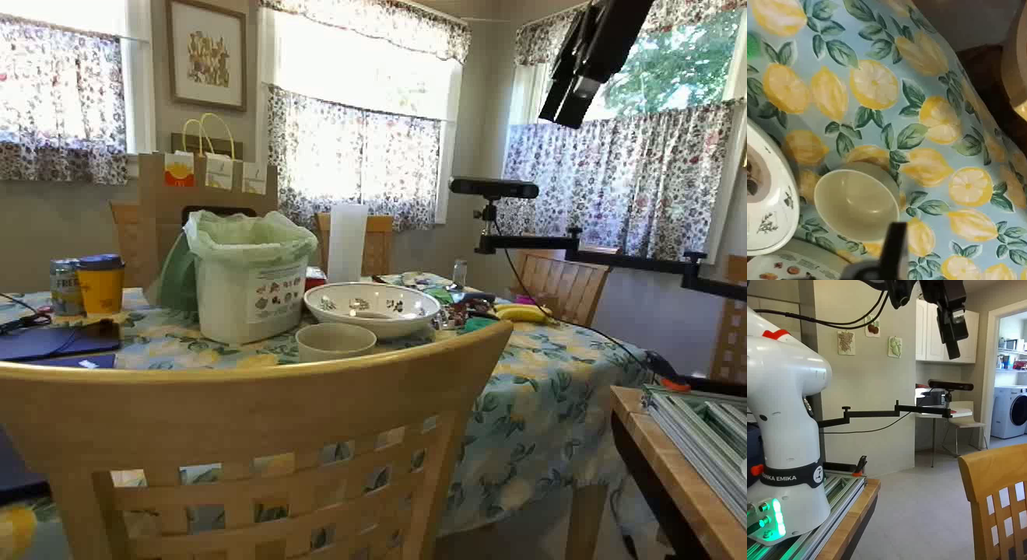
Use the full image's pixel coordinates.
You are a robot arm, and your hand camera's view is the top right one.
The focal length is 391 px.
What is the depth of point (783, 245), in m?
0.74
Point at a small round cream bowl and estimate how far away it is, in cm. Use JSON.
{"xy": [857, 202], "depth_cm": 70.6}
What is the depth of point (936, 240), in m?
0.74
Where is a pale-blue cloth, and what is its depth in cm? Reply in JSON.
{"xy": [967, 187], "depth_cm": 65.4}
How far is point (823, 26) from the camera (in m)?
0.56
